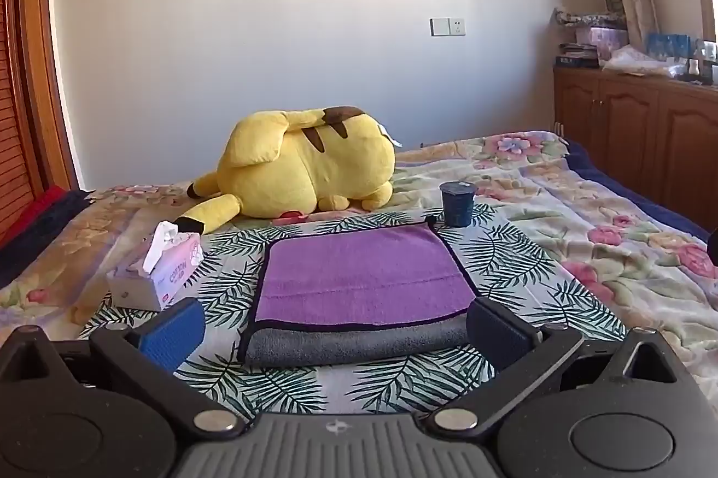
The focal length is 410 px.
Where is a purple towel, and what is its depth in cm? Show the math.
Pixel: (362, 271)
Edges: (251, 309), (470, 283)
Size in the image = √((470 - 251)² + (309 - 283)²) = 221 px
Real size ≈ 29.0 cm
Depth = focal length · real size / size in the image = 410 · 29.0 / 221 = 53.8 cm
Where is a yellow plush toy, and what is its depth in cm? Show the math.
Pixel: (302, 172)
Edges: (280, 110), (294, 214)
Size in the image = √((294 - 280)² + (214 - 110)²) = 105 px
Real size ≈ 22.7 cm
Depth = focal length · real size / size in the image = 410 · 22.7 / 105 = 88.6 cm
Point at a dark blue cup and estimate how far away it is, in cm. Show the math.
Pixel: (455, 203)
Edges: (457, 181), (457, 228)
Size in the image = 228 - 181 = 47 px
Real size ≈ 8.3 cm
Depth = focal length · real size / size in the image = 410 · 8.3 / 47 = 72.4 cm
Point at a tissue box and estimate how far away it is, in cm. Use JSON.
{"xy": [157, 274], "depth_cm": 50.8}
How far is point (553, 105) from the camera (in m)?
1.891
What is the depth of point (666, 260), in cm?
51.4
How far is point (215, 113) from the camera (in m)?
1.816
